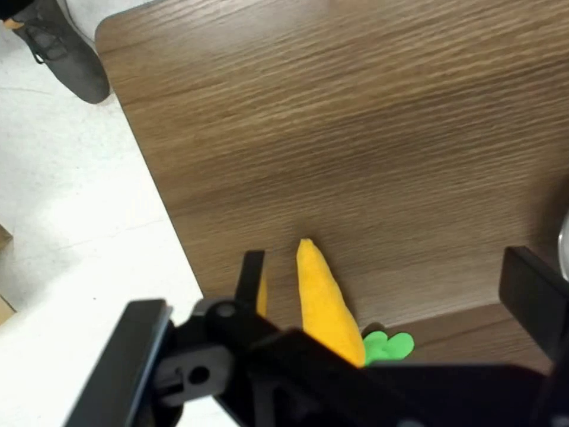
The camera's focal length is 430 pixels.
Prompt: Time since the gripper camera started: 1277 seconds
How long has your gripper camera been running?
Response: 1277 seconds.

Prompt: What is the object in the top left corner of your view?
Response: It is a dark shoe with laces, on someone's foot.

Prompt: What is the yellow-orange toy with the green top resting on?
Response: A brown wooden tabletop.

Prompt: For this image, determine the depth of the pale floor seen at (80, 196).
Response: 43.7 inches.

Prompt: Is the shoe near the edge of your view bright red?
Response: No, the shoe is dark grey.

